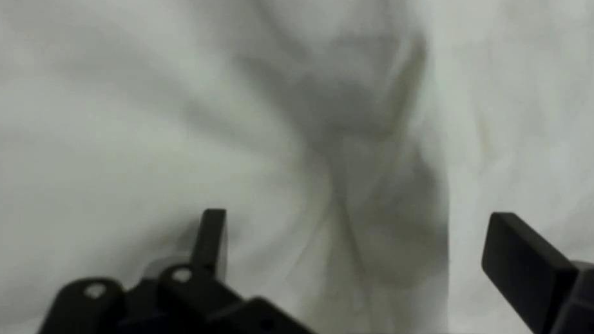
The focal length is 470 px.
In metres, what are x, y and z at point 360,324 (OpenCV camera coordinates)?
(0.027, 0.067, 0.202)

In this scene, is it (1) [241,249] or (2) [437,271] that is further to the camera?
(1) [241,249]

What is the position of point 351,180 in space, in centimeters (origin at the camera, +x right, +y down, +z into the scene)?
(2.1, 0.5, 18.7)

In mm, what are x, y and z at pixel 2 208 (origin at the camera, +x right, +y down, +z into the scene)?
(-105, 15, 163)

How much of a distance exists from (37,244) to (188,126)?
0.229 feet

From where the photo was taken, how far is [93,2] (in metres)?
0.160

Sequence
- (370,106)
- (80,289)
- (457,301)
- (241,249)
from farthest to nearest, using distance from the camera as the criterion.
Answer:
(457,301)
(241,249)
(370,106)
(80,289)

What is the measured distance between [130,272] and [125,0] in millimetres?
100

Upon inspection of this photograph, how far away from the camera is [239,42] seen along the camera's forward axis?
6.84 inches

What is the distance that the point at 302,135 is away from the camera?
0.188 meters

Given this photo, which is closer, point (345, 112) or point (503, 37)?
point (345, 112)

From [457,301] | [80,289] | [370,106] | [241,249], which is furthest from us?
[457,301]

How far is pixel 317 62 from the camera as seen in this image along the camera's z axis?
0.169m

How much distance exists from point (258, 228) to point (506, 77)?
0.398ft

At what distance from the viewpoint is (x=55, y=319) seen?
0.093 meters

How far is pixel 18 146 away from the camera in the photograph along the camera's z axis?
163 millimetres

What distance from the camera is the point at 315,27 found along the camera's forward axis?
16.3 cm

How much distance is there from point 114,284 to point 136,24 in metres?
0.099

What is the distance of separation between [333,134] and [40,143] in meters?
0.108

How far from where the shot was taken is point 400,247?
177 millimetres

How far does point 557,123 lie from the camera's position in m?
0.215

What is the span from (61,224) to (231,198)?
64mm

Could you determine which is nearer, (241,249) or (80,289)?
(80,289)
